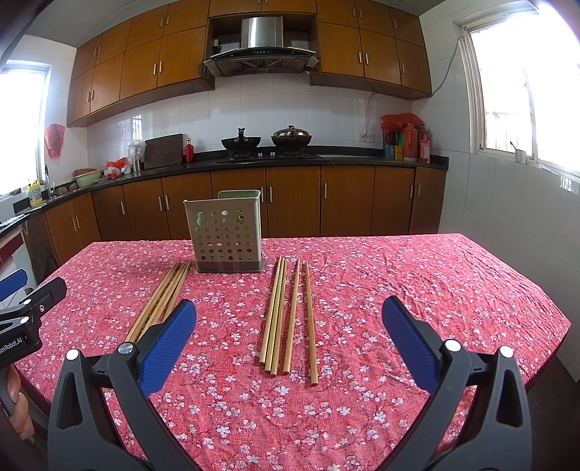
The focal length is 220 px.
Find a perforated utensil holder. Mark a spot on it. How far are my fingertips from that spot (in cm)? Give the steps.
Where the fingertips would meet: pixel (291, 297), depth ≈ 12.9 cm
Perforated utensil holder: pixel (224, 226), depth ≈ 37.5 cm
Forward = object depth − fingertip depth = 37.5 − 12.9 = 24.6 cm
Right of the fingertips ≈ -11.3 cm
Down from the fingertips ≈ -5.2 cm
Distance = √(forward² + right² + down²) = √(24.6² + (-11.3)² + (-5.2)²) = 27.6 cm
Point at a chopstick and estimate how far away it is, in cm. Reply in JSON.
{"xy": [309, 293], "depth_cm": 34.4}
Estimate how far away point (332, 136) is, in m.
1.934
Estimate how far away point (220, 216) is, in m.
0.367
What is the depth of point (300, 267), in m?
0.427
